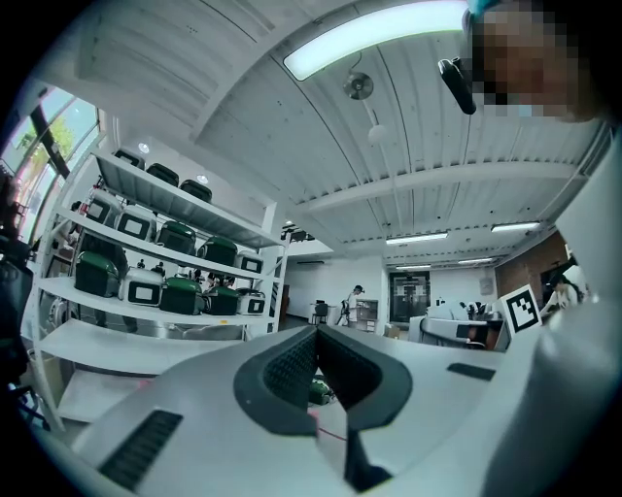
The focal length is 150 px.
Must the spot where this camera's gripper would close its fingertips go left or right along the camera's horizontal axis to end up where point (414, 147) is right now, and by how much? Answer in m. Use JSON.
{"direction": "right", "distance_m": 1.155}

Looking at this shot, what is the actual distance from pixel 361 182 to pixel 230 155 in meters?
1.85

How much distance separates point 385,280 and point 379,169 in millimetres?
4060

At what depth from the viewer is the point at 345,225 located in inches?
126.81

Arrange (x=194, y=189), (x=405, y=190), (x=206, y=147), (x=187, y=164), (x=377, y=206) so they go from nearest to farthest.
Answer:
(x=194, y=189) → (x=206, y=147) → (x=405, y=190) → (x=377, y=206) → (x=187, y=164)

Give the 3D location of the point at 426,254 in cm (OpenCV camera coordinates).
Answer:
(390.2, 17.2, 431.3)

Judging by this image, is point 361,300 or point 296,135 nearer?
point 296,135

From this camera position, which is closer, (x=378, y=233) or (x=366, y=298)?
(x=378, y=233)

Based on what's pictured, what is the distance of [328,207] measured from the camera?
2.31 m

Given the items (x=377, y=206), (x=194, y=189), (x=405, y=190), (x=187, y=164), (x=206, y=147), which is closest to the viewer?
(x=194, y=189)

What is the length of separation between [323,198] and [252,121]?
1490mm

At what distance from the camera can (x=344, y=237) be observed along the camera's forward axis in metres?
3.80

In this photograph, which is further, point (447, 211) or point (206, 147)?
point (447, 211)

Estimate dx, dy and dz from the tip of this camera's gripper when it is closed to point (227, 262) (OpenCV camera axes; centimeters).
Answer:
(-75.2, 5.9, 107.5)

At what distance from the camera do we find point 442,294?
445.9 centimetres

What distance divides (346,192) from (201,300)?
219.2cm

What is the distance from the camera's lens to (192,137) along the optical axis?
3.664ft

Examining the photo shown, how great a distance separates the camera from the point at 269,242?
1634mm

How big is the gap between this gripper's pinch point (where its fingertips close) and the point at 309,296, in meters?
5.38

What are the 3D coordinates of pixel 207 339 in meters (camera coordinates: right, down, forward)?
(-1.214, 1.038, 1.328)

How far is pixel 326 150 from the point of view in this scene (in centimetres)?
154.8

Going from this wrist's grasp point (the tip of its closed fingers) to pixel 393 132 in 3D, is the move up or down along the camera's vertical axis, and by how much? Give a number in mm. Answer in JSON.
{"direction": "up", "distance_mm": 1285}

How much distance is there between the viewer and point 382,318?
3967mm

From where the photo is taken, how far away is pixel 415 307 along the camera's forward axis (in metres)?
4.91

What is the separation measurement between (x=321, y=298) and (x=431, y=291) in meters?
4.38

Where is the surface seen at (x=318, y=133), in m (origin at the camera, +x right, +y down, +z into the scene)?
(0.062, -1.256, 1.336)

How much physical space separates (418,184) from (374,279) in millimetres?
3426
